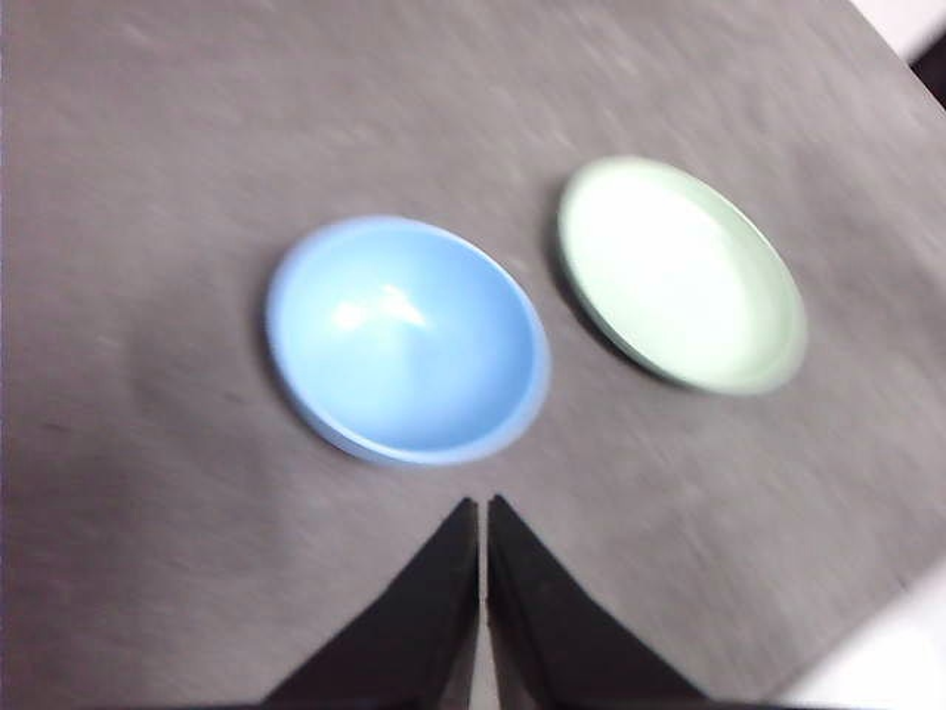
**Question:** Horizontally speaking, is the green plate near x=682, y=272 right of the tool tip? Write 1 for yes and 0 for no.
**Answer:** 1

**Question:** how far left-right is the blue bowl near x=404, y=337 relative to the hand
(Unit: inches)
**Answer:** left by 1.8 inches

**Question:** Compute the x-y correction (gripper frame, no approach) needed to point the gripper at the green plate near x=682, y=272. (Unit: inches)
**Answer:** right by 5.9 inches; down by 1.9 inches

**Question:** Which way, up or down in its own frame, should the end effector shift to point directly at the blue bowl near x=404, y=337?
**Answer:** down

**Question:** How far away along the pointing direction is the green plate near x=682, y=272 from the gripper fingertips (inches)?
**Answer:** about 15.5 inches

